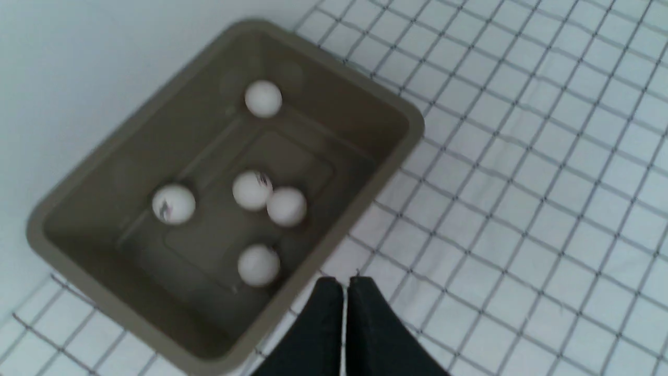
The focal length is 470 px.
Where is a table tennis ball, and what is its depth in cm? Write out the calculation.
Pixel: (263, 97)
Endpoints: (245, 99), (282, 99)
Apparent size = 282 - 245 = 37 px
Physical size ≈ 3.9 cm
Distance from the camera = focal length · physical size / apparent size = 470 · 3.9 / 37 = 49.5 cm
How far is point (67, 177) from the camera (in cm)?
38.8
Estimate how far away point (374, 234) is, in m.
0.48
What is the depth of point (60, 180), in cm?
39.5
